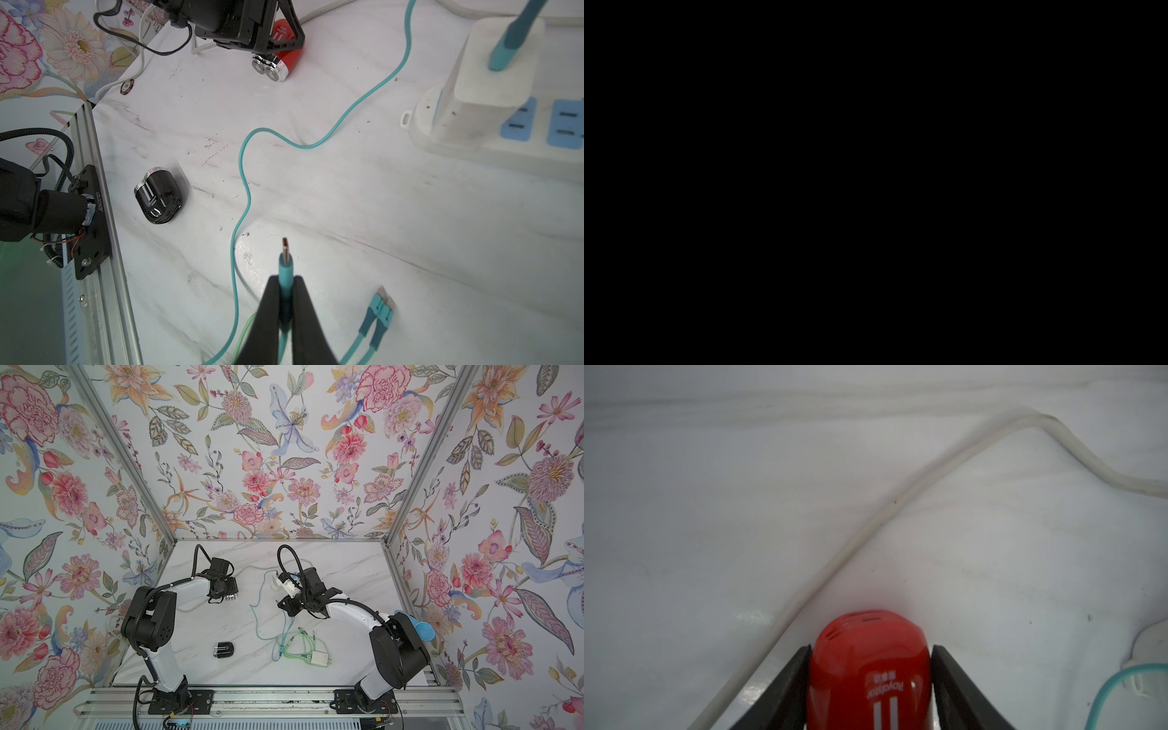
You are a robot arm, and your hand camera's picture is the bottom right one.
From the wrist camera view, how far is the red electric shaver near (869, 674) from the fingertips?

~1.1in

